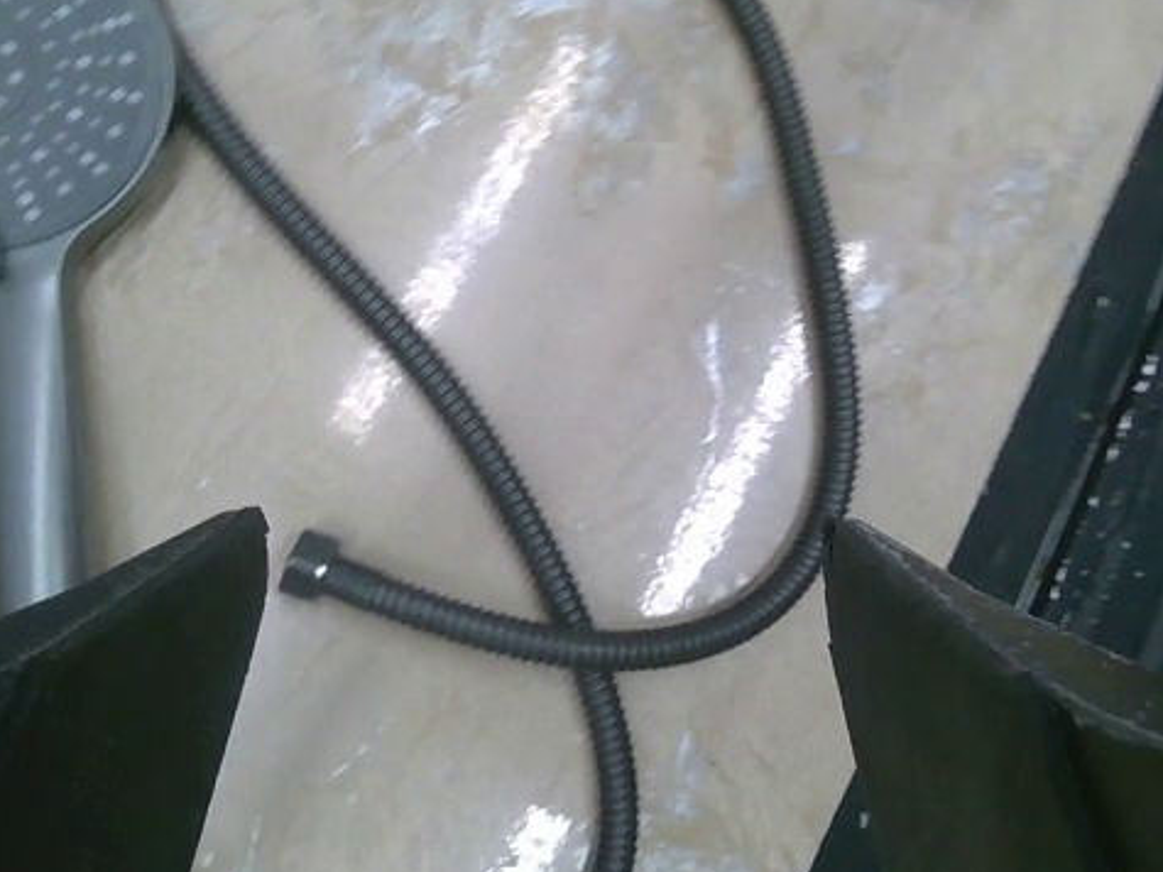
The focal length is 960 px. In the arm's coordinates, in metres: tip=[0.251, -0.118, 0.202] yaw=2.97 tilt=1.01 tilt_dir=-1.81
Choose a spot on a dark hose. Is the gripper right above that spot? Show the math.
Dark hose: pixel (628, 650)
Where the gripper would land: (503, 545)
Offset right in the image ≈ 0.041 m
Offset up in the image ≈ -0.034 m
Image right, in the arm's axes = (cos(yaw), sin(yaw)) = (cos(2.97), sin(2.97)) = (-0.985, 0.171)
Image up, in the arm's axes = (-sin(yaw), cos(yaw)) = (-0.171, -0.985)
Move = offset right · image right + offset up · image up = 0.041 · (-0.985, 0.171) + (-0.034) · (-0.171, -0.985) = (-0.035, 0.041) m
Goal = tip + move = (0.251, -0.118) + (-0.035, 0.041) = (0.216, -0.077) m
Distance to move = √((-0.035)² + 0.041²) = 0.054 m
Lined up (within 0.02 m)? 0.054 ≥ 0.02, so no
